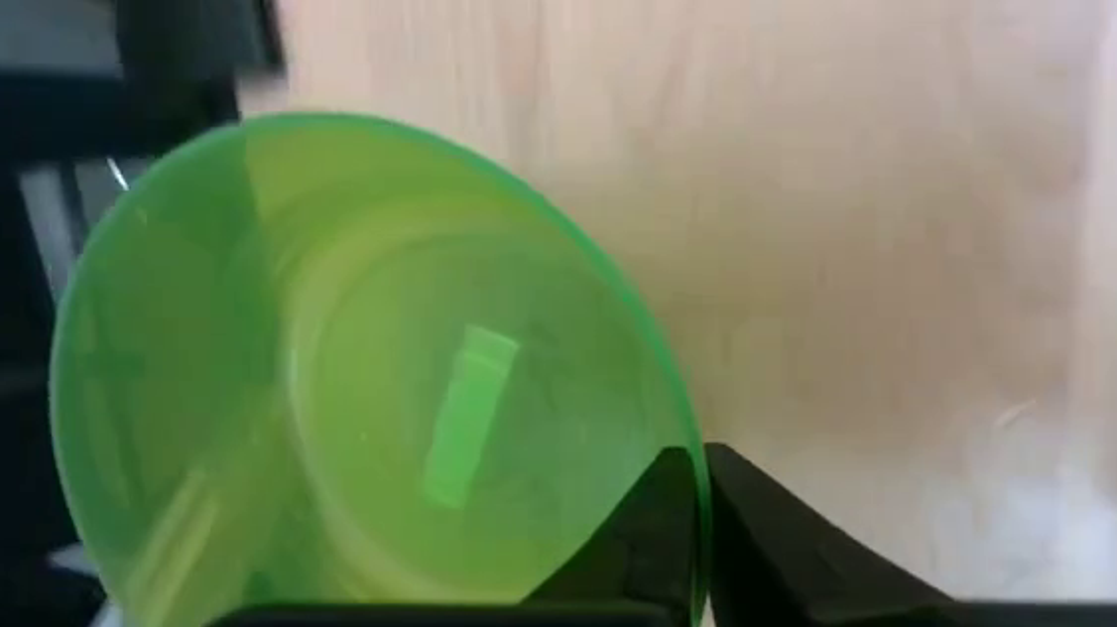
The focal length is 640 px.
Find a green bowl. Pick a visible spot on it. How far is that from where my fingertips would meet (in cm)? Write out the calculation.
Where the fingertips would meet: at (688, 472), depth ≈ 10.9 cm
Green bowl: at (370, 405), depth ≈ 14.5 cm
Ahead = object depth - fingertip depth = 14.5 - 10.9 = 3.6 cm
Right of the fingertips ≈ -6.8 cm
Down from the fingertips ≈ -0.9 cm
Distance = sqrt(ahead^2 + right^2 + down^2) = sqrt(3.6^2 + (-6.8)^2 + (-0.9)^2) = 7.7 cm
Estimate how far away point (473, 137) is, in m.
0.146
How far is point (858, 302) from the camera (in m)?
0.117
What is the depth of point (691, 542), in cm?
7.1
